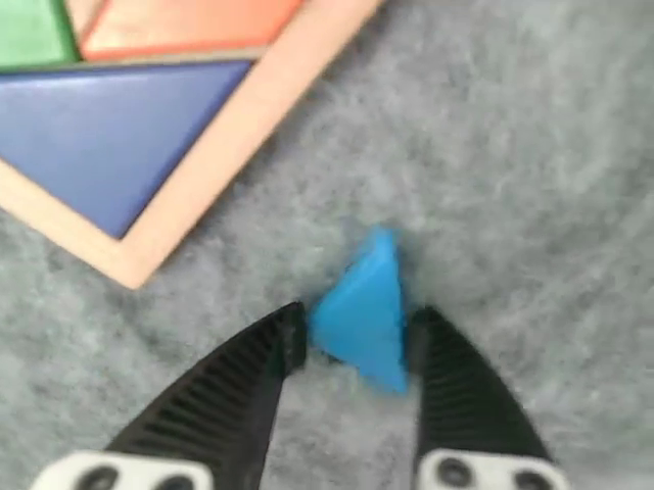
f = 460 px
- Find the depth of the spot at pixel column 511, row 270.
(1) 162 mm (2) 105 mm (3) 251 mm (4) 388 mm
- (2)
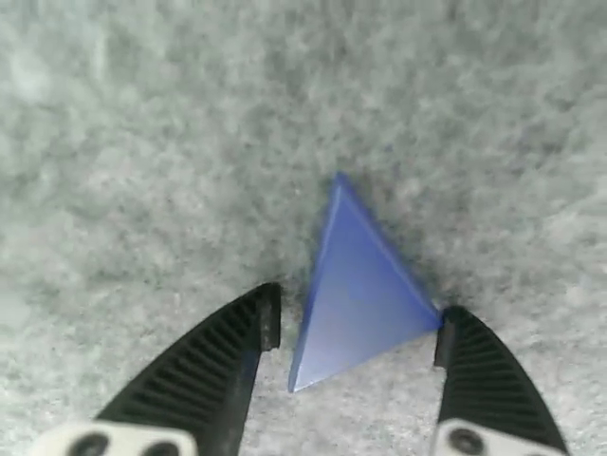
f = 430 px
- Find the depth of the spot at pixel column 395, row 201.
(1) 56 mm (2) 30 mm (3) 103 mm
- (3)
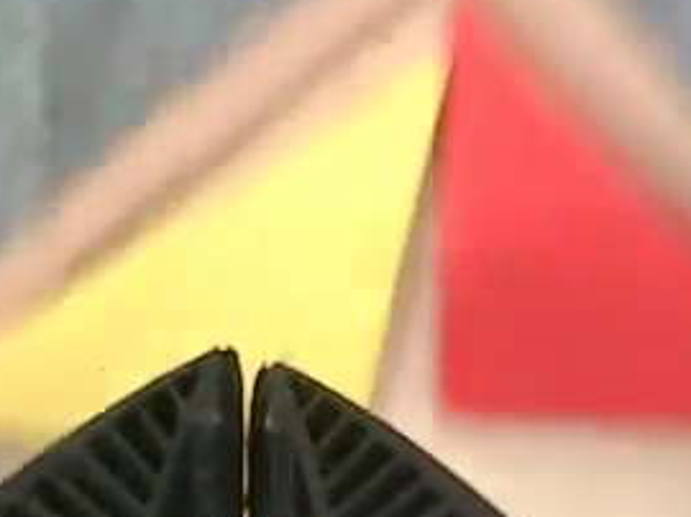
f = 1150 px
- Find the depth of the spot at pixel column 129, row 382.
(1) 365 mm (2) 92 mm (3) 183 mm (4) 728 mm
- (3)
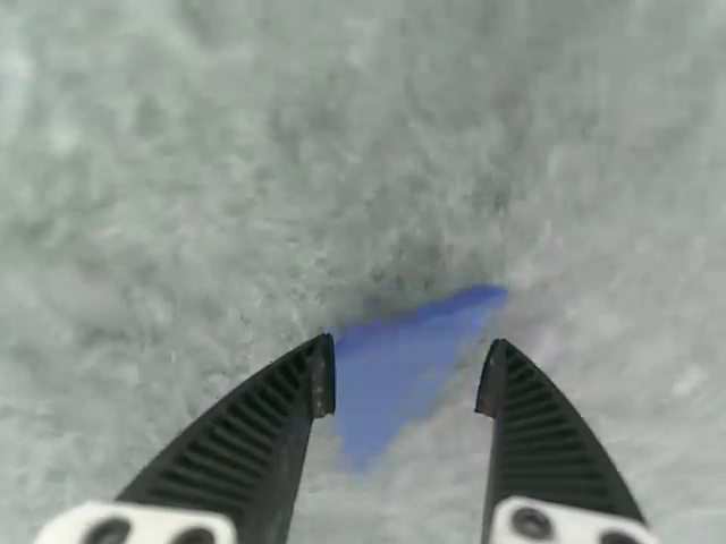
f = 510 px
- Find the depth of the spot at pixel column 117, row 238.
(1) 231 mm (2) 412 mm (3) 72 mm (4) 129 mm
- (4)
